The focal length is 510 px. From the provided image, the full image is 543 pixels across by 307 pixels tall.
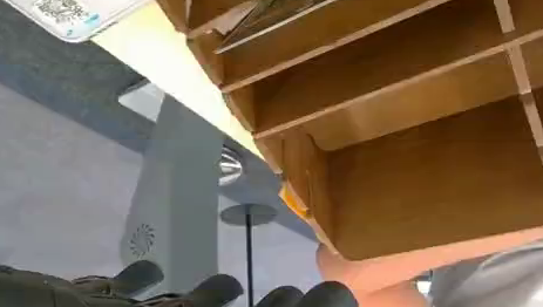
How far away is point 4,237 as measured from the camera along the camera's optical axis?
2.714 m

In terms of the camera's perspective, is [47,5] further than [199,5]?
Yes

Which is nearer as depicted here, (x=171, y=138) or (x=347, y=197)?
(x=347, y=197)

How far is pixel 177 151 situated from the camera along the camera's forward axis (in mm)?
1393

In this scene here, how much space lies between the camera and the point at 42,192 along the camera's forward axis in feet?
7.316

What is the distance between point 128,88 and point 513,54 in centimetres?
150.0

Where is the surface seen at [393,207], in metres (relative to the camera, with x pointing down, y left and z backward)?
(0.027, -0.057, -0.252)

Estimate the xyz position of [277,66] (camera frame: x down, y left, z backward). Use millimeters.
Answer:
(-32, -1, -193)

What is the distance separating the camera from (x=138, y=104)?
1.617 metres

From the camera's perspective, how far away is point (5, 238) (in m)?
2.740

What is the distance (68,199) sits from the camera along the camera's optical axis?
231.5 centimetres

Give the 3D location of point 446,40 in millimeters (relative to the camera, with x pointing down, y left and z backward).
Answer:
(-40, -61, -192)

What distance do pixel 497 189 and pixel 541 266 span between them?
0.611 metres

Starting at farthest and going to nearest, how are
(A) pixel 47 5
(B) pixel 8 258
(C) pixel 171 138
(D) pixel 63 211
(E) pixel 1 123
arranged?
(B) pixel 8 258, (D) pixel 63 211, (E) pixel 1 123, (C) pixel 171 138, (A) pixel 47 5

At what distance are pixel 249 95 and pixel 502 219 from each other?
0.392ft

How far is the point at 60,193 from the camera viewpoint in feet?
7.408

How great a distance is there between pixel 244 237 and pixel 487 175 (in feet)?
8.747

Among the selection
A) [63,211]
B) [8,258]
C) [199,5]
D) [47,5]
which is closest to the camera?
[199,5]

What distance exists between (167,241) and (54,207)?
1.389m

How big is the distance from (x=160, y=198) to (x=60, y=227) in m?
1.576

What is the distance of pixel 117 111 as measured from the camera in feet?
5.594

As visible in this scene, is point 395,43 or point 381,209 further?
point 381,209

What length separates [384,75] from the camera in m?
0.198
